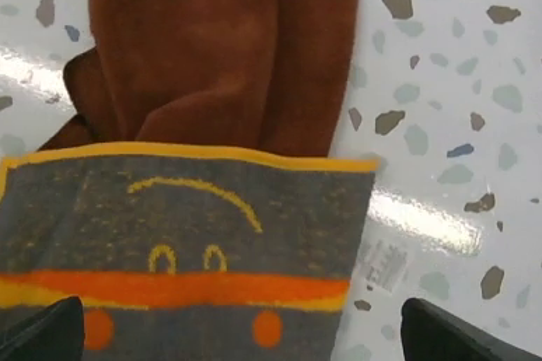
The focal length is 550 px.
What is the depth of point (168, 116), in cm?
29.2
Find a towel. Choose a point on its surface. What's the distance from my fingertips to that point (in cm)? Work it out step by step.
Where the fingertips would meet: pixel (241, 312), depth ≈ 14.9 cm
Towel: pixel (224, 38), depth ≈ 31.8 cm
Forward = object depth - fingertip depth = 31.8 - 14.9 = 16.9 cm
Right of the fingertips ≈ -1.1 cm
Down from the fingertips ≈ -13.8 cm
Distance = √(forward² + right² + down²) = √(16.9² + (-1.1)² + (-13.8)²) = 21.8 cm
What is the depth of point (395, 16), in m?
0.326
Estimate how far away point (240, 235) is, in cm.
29.6
